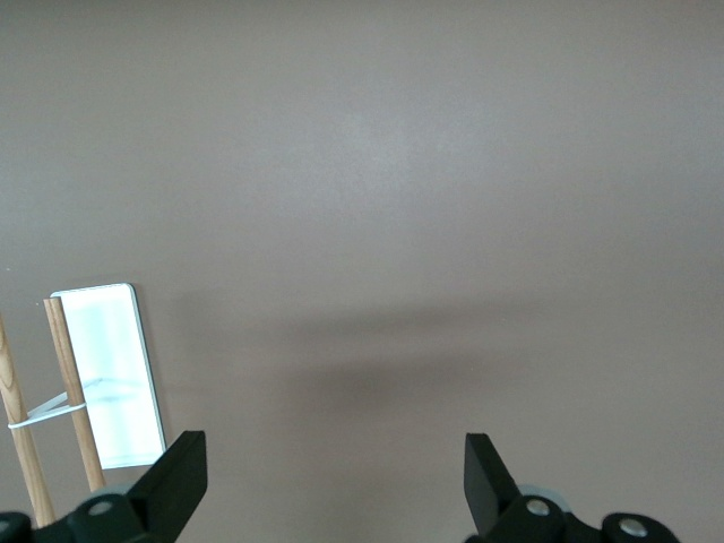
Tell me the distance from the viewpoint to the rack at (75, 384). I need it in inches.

19.5 in

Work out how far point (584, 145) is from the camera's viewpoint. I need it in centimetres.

49.7 cm

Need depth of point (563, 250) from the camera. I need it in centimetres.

51.5 cm

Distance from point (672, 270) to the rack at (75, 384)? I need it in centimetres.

70.5 cm

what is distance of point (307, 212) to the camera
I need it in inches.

20.6 in

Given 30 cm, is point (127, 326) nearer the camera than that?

No

